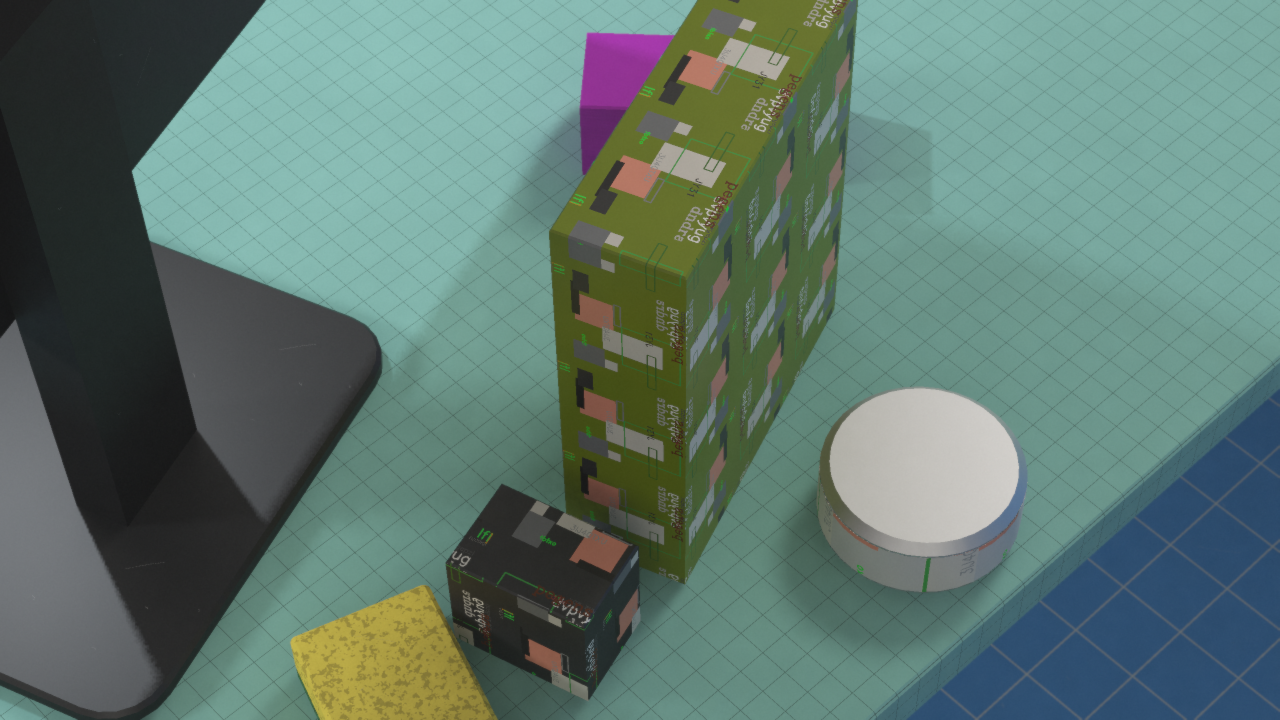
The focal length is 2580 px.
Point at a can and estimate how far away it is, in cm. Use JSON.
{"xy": [921, 489], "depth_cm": 104.6}
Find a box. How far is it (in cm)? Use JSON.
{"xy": [700, 268], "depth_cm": 91.5}
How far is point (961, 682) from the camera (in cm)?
204.7
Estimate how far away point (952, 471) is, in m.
1.051
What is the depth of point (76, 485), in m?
1.062
